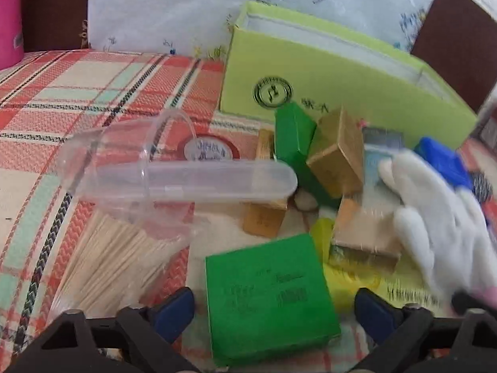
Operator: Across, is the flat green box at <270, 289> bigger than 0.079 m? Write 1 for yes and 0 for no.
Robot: 0
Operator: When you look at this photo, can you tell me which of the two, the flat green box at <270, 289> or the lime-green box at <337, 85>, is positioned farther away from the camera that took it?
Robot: It's the lime-green box.
